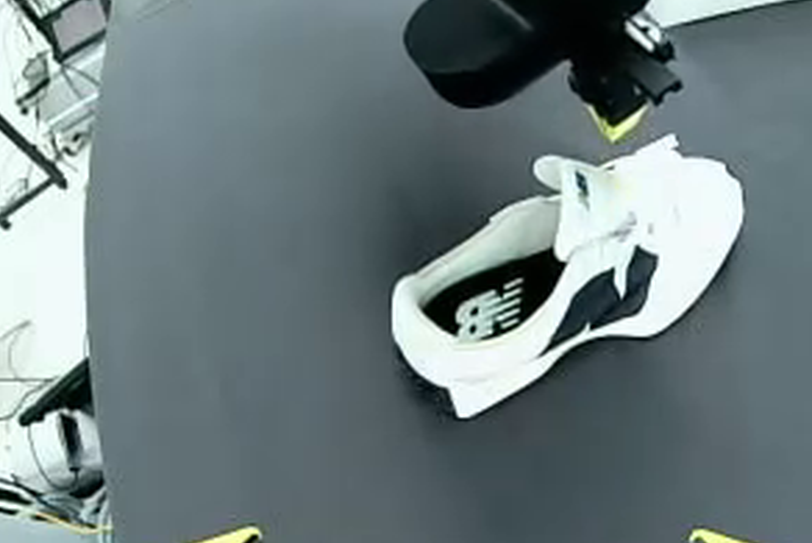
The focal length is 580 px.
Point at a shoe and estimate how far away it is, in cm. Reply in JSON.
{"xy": [599, 257], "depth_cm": 35.8}
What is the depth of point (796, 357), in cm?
41.1
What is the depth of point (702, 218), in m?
0.41
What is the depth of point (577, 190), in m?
0.33
